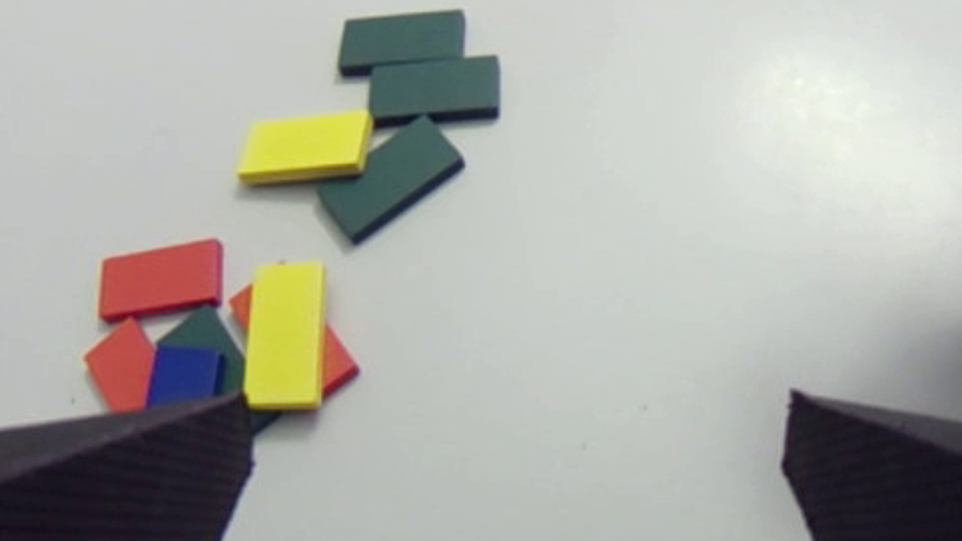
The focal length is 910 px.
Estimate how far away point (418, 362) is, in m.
0.25
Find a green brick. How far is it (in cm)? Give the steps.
Location: (396, 36)
Opposite edges: (340, 48), (463, 36)
Size in the image = sqrt((463 - 340)^2 + (48 - 36)^2) = 124 px
Physical size ≈ 4.2 cm
Depth = focal length * physical size / size in the image = 910 * 4.2 / 124 = 30.8 cm
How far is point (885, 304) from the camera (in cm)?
23.6
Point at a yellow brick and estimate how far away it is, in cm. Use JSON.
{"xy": [306, 146], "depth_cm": 27.7}
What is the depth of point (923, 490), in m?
0.08
